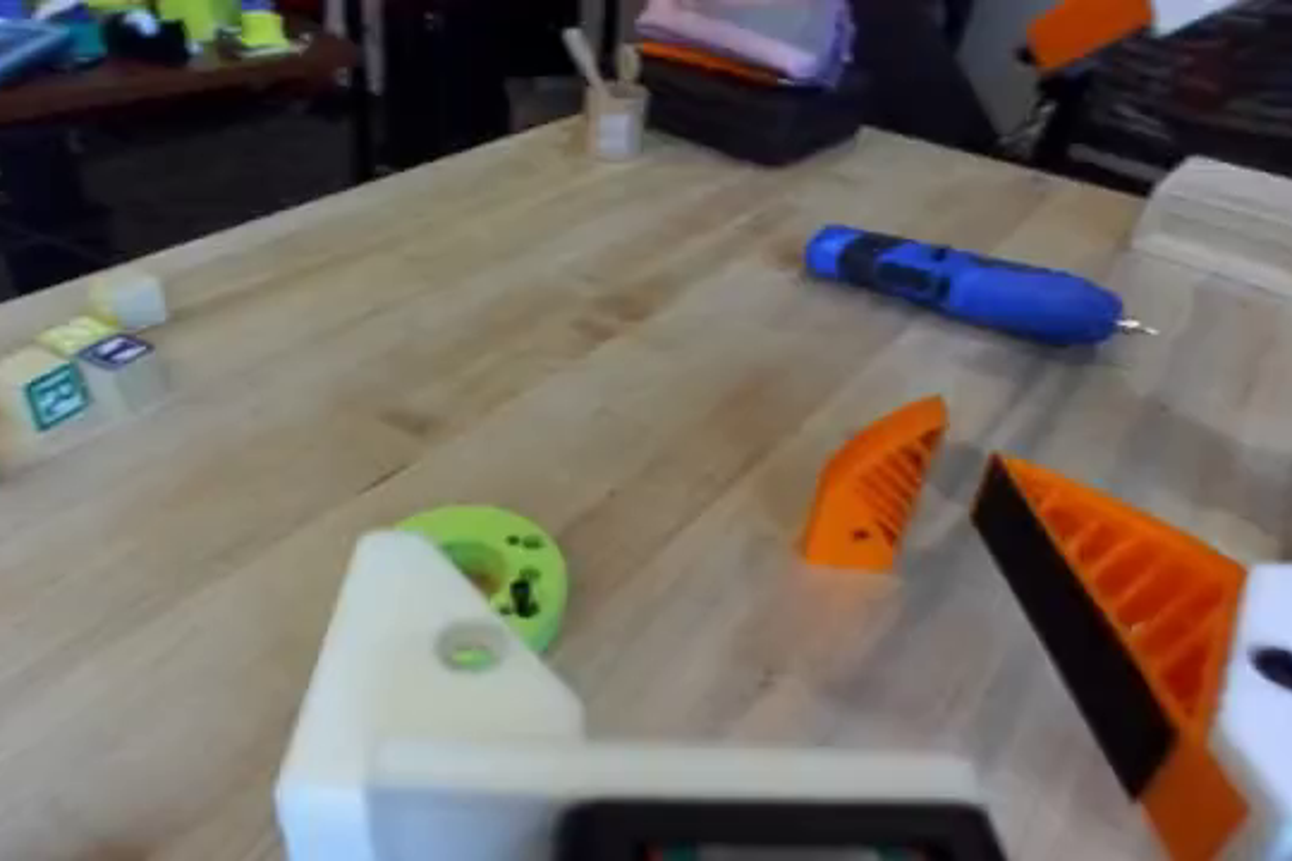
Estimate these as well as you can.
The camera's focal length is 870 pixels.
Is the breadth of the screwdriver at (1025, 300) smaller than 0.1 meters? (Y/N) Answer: Y
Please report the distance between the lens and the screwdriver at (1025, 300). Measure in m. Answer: Approx. 0.562 meters
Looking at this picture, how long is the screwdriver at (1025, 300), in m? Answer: Approx. 0.237 meters
